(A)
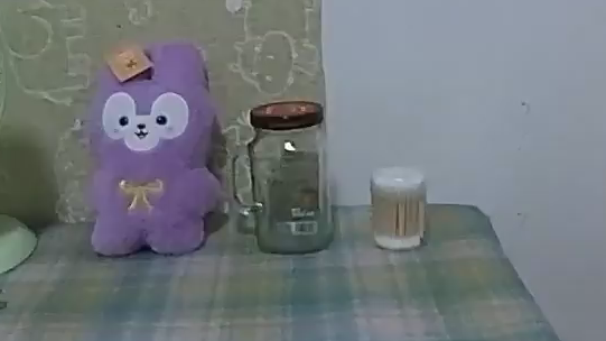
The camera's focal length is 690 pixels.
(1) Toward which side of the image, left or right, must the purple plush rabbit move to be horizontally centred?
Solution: Right.
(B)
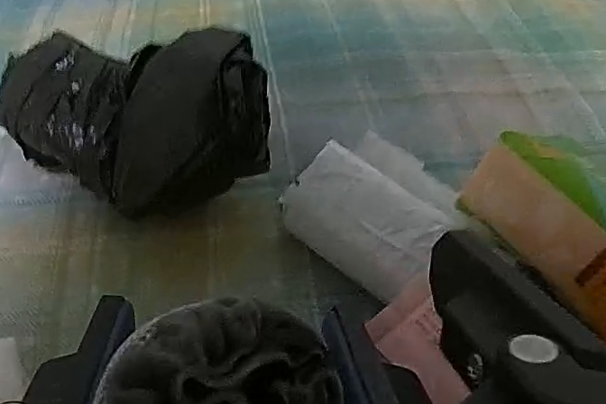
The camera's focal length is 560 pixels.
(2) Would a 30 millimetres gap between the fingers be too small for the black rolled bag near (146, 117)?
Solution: Yes.
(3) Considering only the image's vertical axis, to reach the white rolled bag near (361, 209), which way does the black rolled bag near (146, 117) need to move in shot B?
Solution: Down.
